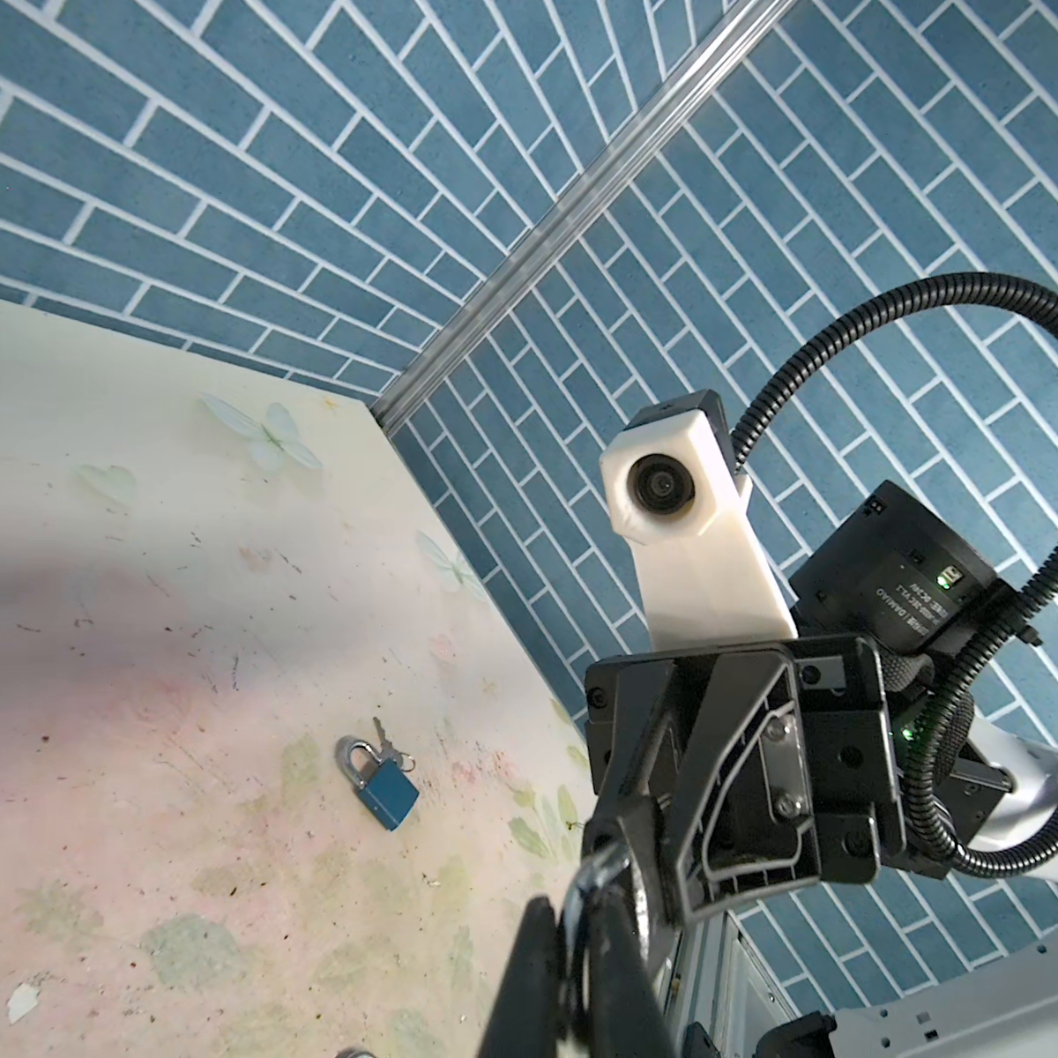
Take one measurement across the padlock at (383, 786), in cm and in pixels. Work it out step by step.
Real size ≈ 6.9 cm
Edges: (342, 738), (407, 814)
Size in pixels = √((407 − 342)² + (814 − 738)²) = 100 px
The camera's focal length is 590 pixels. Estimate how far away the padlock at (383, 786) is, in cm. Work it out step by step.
Depth = focal length × real size ÷ size in pixels = 590 × 6.9 ÷ 100 = 40.7 cm
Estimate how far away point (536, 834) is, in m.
0.550
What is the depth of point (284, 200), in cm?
49.1
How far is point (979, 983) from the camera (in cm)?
39.8
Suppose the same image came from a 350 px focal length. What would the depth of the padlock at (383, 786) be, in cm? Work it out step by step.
Depth = focal length × real size ÷ size in pixels = 350 × 6.9 ÷ 100 = 24.1 cm
